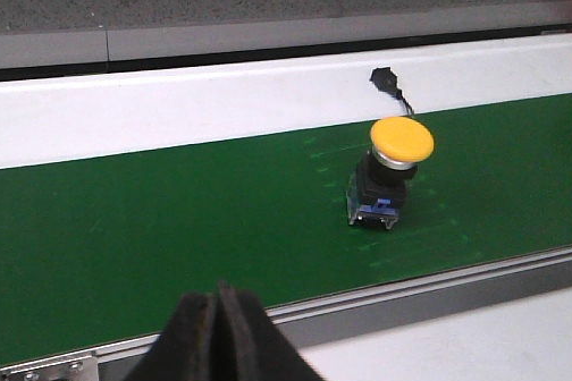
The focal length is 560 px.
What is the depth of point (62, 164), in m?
0.40
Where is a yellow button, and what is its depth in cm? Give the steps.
Position in the image: (400, 137)
Opposite edges: (371, 139), (432, 139)
Size in the image = 432 − 371 = 61 px
Real size ≈ 3.6 cm
Distance from the camera = focal length × real size ÷ size in the image = 560 × 3.6 ÷ 61 = 33.0 cm
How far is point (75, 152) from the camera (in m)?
0.51
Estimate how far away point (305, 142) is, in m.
0.44
